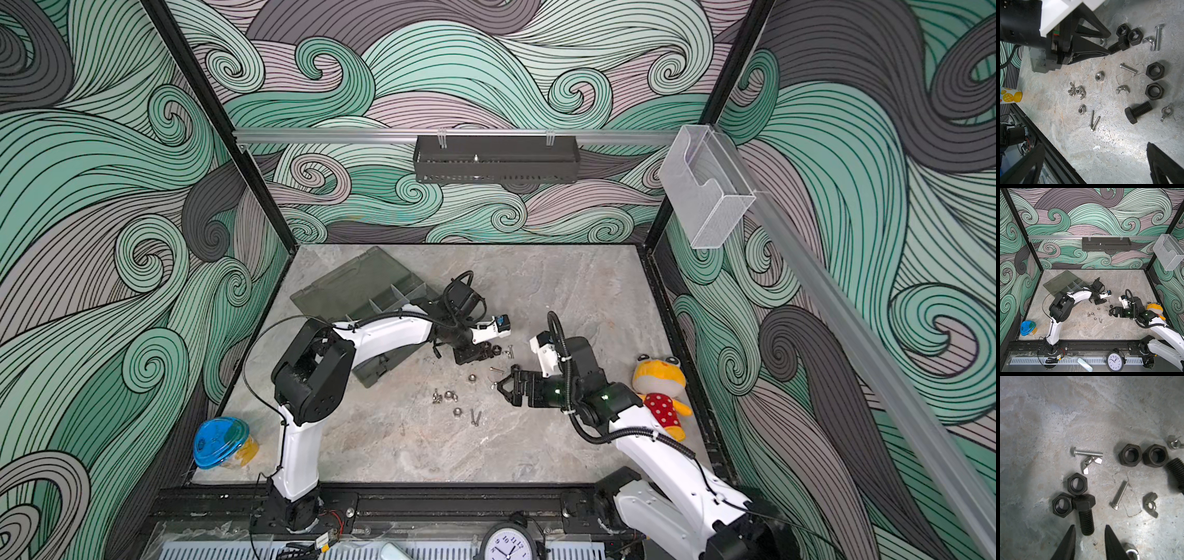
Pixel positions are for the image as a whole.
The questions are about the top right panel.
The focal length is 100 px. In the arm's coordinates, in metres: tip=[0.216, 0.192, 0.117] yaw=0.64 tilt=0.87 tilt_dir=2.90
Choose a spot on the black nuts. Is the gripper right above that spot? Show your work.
Black nuts: at (1154, 71)
Spot straight below the gripper: (1132, 131)
Gap right in the picture ≈ 0.043 m
Gap up in the picture ≈ 0.094 m
Picture right, in the arm's axes = (cos(yaw), sin(yaw)) = (cos(0.64), sin(0.64)) = (0.802, 0.597)
Picture up, in the arm's axes = (-sin(yaw), cos(yaw)) = (-0.597, 0.802)
Move = gap right × picture right + gap up × picture up = 0.043 × (0.802, 0.597) + 0.094 × (-0.597, 0.802) = (-0.022, 0.101) m
New position = tip + move = (0.216, 0.192) + (-0.022, 0.101) = (0.194, 0.293) m
Distance to move = √((-0.022)² + 0.101²) = 0.103 m
Lined up (within 0.02 m)? 0.103 ≥ 0.02, so no
